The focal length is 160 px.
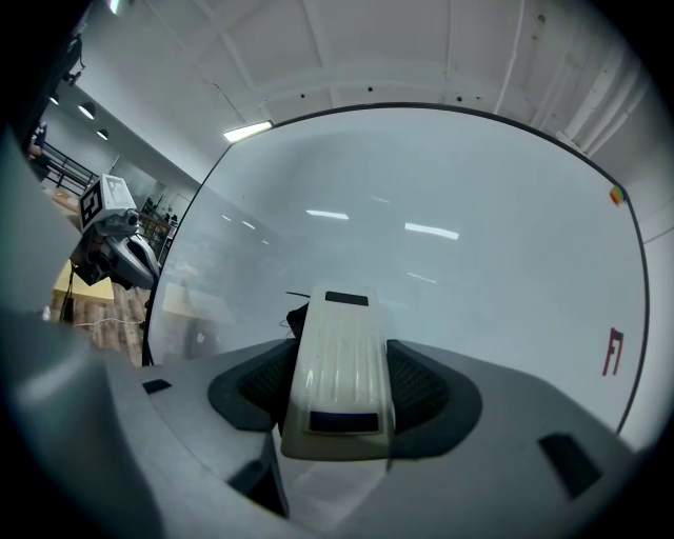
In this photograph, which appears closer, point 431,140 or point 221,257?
point 431,140

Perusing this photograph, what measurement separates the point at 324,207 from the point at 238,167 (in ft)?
1.206

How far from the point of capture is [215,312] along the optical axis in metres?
0.215

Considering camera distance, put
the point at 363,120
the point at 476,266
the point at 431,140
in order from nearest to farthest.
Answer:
the point at 476,266 < the point at 431,140 < the point at 363,120

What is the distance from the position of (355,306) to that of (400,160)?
0.191 metres

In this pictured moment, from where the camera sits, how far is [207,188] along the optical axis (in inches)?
16.43

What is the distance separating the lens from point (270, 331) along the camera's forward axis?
16.8 centimetres

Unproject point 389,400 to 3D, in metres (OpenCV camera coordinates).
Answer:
(0.027, 0.073, 0.068)

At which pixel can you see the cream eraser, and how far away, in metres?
(337,359), 0.076 metres

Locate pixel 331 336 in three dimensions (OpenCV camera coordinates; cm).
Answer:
(-0.4, 4.1, 8.6)

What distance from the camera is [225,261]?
0.784 ft

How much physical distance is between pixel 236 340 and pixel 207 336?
0.084 m

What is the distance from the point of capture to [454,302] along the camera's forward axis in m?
0.115

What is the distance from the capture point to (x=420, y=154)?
168 mm

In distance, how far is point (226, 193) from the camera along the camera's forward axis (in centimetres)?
32.7

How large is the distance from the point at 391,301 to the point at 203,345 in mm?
306

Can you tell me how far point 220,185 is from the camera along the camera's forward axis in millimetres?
368

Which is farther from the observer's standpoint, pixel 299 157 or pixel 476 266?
pixel 299 157
